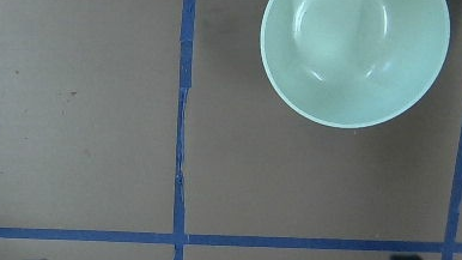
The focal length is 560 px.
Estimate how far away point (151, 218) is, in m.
0.487
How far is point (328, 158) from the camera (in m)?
0.474
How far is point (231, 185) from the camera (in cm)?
48.0
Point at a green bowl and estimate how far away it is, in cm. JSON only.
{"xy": [354, 30], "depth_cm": 44.5}
